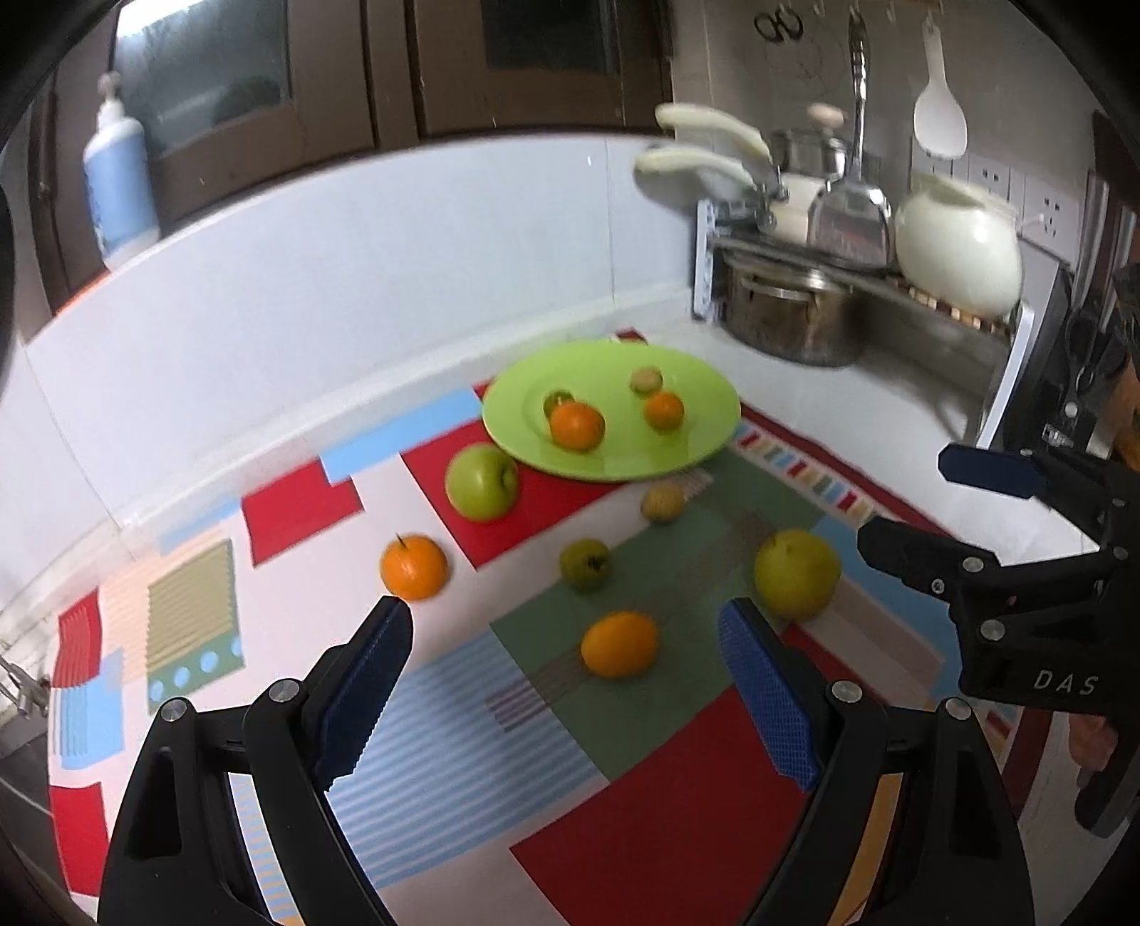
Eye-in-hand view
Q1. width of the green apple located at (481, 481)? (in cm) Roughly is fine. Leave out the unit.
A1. 5

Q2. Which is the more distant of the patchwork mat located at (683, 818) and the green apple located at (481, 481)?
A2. green apple

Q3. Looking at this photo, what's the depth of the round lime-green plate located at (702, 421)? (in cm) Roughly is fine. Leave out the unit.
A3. 35

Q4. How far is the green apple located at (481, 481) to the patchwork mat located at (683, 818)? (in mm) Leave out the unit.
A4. 219

